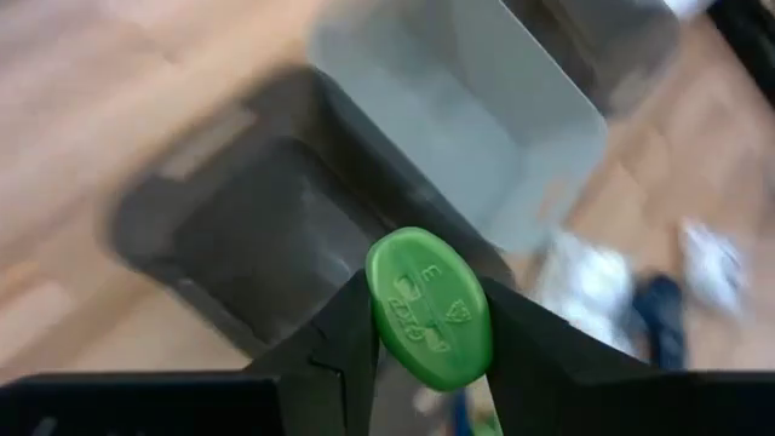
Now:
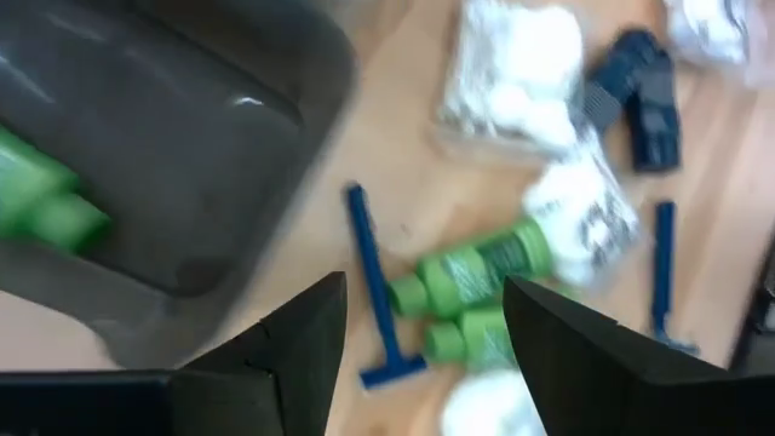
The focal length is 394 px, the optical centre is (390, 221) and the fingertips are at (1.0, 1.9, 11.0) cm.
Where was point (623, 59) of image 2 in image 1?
[655, 299]
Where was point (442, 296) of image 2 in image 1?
out of view
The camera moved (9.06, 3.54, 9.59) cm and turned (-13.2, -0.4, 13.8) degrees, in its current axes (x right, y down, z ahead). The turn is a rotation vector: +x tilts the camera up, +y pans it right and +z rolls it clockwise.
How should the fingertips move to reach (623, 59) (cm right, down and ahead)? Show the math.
Same point in image 1: (655, 299)
Lens distortion: small
Without the rotation = (655, 299) rotated by (13.2, 0.4, -13.8) degrees = (659, 142)
Shift in y = 142 − 59 = 83 px
Pixels from centre = 142 − 221 = -79 px
Depth = (focal length × move down − pixels from centre × move ahead) ÷ shift = (394 × 3.54 − (-79) × 9.59) ÷ 83 = (1394.76 − (-757.61)) ÷ 83 = 2152.37 ÷ 83 = 25.9 cm
Right of the camera ≈ 15.5 cm
Down from the camera ≈ -10.8 cm
Offset = (right, down, depth) − fingertips = (15.5, -10.8, 25.9) − (1.0, 1.9, 11.0) = (14.5, -12.7, 14.9) cm
Between the fingers? no
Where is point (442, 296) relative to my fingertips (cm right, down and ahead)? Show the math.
Same point in image 1: out of view, so can't triangulate
Depth by eye ≈ 21.5 cm
Right of the camera = (x − centre x) × depth ÷ focal length = (442 − 390) × 21.5 ÷ 394 = 2.8 cm
Down from the camera = (y − centre y) × depth ÷ focal length = (296 − 221) × 21.5 ÷ 394 = 4.1 cm
Offset = (right, down, depth) − fingertips = (2.8, 4.1, 21.5) − (1.0, 1.9, 11.0) = (1.8, 2.2, 10.5) cm
Between the fingers? no
